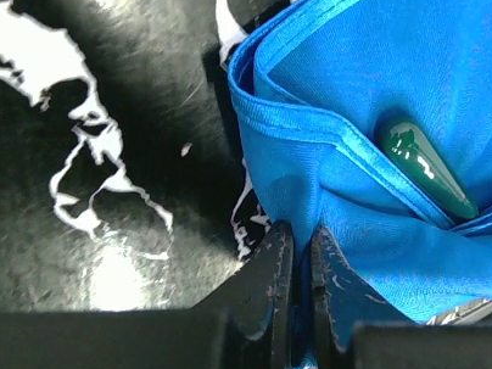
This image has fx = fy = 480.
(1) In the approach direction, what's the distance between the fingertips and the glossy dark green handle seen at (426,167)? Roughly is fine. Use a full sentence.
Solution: Along the gripper's pointing direction, the glossy dark green handle seen at (426,167) lies ahead of the fingertips by 1 in.
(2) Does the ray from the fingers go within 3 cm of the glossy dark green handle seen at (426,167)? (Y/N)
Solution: N
